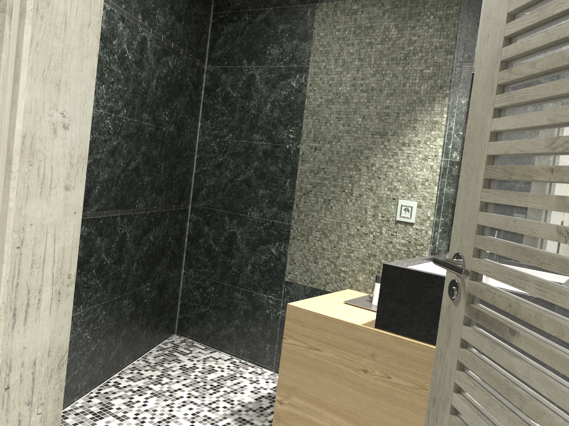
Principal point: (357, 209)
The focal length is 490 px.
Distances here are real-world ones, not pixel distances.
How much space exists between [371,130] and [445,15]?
812 mm

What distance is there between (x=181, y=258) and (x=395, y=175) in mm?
1979

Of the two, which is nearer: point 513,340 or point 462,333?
point 513,340

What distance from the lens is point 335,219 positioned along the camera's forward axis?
10.6 ft

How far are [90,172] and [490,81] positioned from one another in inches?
84.9

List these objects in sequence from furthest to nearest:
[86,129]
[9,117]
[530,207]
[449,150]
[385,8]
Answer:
[385,8] → [449,150] → [530,207] → [86,129] → [9,117]

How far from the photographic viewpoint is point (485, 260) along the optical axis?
1335mm

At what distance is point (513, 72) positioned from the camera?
1282mm

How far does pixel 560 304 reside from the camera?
102cm

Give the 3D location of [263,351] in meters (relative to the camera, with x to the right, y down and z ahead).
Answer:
(-0.69, 1.04, 3.53)

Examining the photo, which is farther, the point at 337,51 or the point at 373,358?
the point at 337,51

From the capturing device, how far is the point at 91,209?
2624 millimetres

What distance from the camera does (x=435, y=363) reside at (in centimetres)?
152

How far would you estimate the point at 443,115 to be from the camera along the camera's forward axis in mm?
2871

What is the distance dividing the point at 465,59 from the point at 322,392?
2011 mm

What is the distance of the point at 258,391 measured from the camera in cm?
315

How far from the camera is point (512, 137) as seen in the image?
1.29m

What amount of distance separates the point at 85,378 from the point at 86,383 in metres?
0.05

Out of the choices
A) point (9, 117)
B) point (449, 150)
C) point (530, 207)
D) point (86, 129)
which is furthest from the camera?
point (449, 150)

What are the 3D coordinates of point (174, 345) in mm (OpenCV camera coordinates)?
(-1411, 1051, 3749)

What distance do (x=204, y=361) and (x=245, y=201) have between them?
1.20m

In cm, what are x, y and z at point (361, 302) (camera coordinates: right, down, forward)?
(2, 55, 286)

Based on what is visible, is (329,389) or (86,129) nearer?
(86,129)
